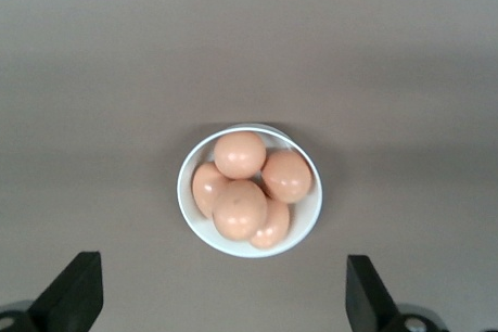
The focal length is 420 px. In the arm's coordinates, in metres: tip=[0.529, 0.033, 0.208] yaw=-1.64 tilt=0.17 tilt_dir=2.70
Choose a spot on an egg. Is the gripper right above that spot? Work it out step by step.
Egg: at (239, 150)
Spot straight below the gripper: (254, 121)
Offset right in the image ≈ -0.011 m
Offset up in the image ≈ -0.016 m
Image right, in the arm's axes = (cos(yaw), sin(yaw)) = (cos(-1.64), sin(-1.64)) = (-0.069, -0.998)
Image up, in the arm's axes = (-sin(yaw), cos(yaw)) = (0.998, -0.069)
Move = offset right × image right + offset up × image up = -0.011 × (-0.069, -0.998) + (-0.016) × (0.998, -0.069) = (-0.015, 0.012) m
Goal = tip + move = (0.529, 0.033) + (-0.015, 0.012) = (0.514, 0.045) m
Distance to move = √((-0.015)² + 0.012²) = 0.019 m
Lined up (within 0.02 m)? 0.019 < 0.02, so yes
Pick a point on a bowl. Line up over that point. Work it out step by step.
Bowl: at (307, 209)
Spot straight below the gripper: (254, 121)
Offset right in the image ≈ 0.044 m
Offset up in the image ≈ -0.076 m
Image right, in the arm's axes = (cos(yaw), sin(yaw)) = (cos(-1.64), sin(-1.64)) = (-0.069, -0.998)
Image up, in the arm's axes = (-sin(yaw), cos(yaw)) = (0.998, -0.069)
Move = offset right × image right + offset up × image up = 0.044 × (-0.069, -0.998) + (-0.076) × (0.998, -0.069) = (-0.079, -0.039) m
Goal = tip + move = (0.529, 0.033) + (-0.079, -0.039) = (0.450, -0.006) m
Distance to move = √((-0.079)² + (-0.039)²) = 0.088 m
Lined up to begin with (within 0.02 m)? 0.088 ≥ 0.02, so no
